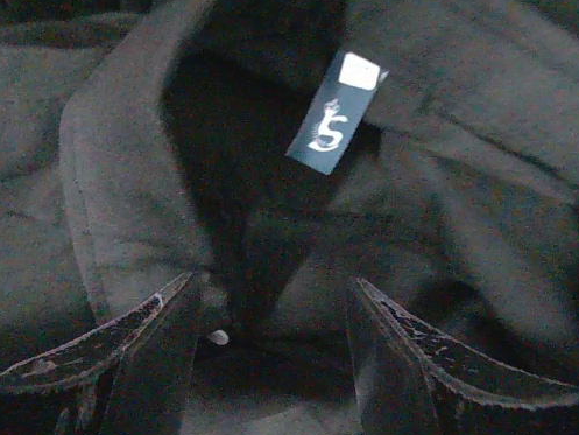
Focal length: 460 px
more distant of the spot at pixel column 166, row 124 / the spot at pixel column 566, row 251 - the spot at pixel column 566, row 251
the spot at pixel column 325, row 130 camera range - 14.4 centimeters
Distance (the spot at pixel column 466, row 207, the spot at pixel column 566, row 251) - 4.1 centimeters
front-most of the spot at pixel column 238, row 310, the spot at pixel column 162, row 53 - the spot at pixel column 162, row 53
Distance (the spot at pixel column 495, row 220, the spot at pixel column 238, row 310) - 10.1 centimeters
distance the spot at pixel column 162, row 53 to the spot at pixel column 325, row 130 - 5.9 centimeters
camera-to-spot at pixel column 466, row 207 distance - 15.8 centimeters
